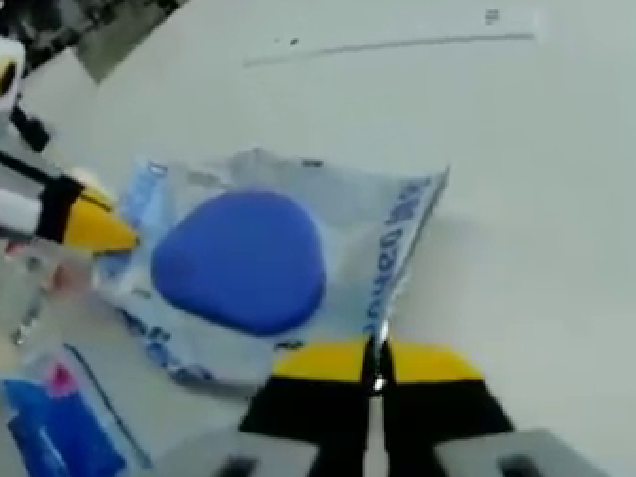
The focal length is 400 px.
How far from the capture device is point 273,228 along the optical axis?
0.611 feet

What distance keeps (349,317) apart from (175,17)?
0.812 metres

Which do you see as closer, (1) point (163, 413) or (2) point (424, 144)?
(1) point (163, 413)

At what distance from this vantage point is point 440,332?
6.19 inches

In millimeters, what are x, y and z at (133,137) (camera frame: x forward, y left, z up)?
(403, 211, 104)

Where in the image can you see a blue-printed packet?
(59, 434)

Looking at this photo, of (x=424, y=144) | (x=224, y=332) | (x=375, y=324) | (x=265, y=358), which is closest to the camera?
(x=375, y=324)

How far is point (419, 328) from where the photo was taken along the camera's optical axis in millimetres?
162

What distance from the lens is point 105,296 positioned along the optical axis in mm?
223

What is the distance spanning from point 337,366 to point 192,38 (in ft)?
1.942

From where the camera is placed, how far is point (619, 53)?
0.613 feet

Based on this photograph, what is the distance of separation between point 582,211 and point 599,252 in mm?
24

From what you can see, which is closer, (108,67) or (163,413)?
(163,413)

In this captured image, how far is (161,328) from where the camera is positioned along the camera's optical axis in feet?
0.652

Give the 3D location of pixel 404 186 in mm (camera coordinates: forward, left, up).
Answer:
(167, -37, 22)

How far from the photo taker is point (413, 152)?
0.717 ft

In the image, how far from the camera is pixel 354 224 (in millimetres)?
172

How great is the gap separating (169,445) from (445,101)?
259mm
